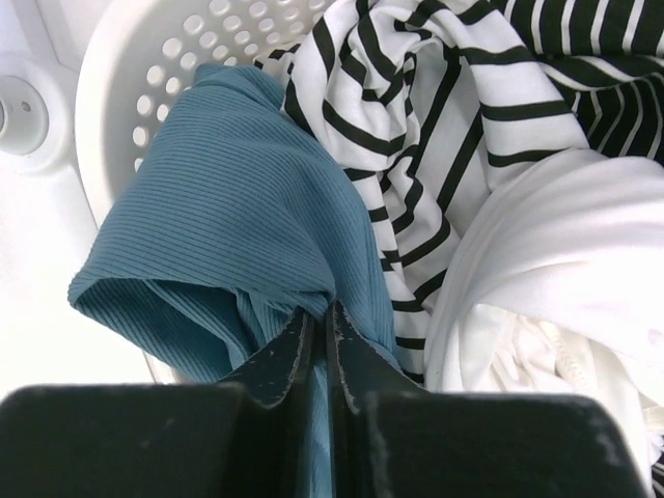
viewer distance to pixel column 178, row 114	13.2 centimeters.
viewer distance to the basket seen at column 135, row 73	14.2 centimeters.
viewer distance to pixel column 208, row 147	12.4 centimeters.
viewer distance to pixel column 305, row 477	6.6 centimeters.
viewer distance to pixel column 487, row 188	16.1 centimeters.
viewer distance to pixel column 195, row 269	11.2 centimeters.
